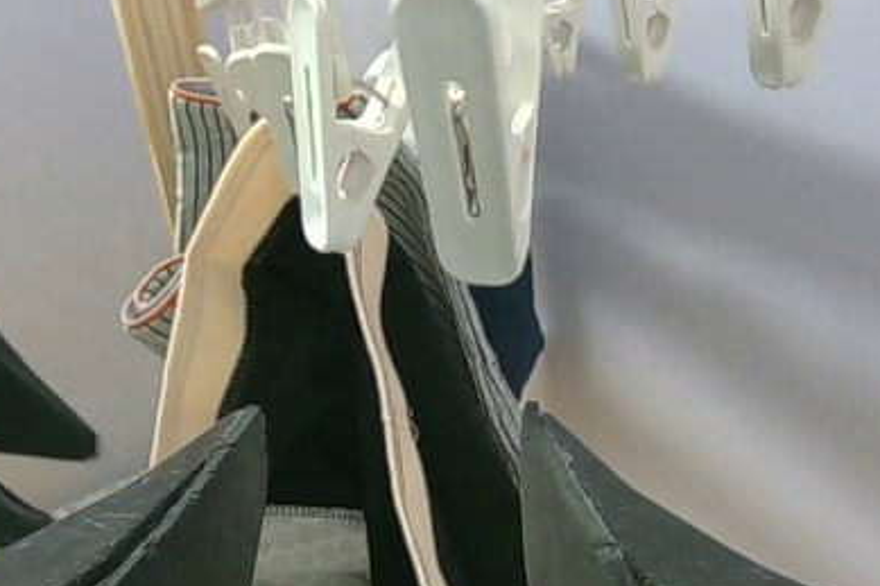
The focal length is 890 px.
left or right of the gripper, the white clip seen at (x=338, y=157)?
left
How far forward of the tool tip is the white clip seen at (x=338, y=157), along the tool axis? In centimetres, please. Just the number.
7
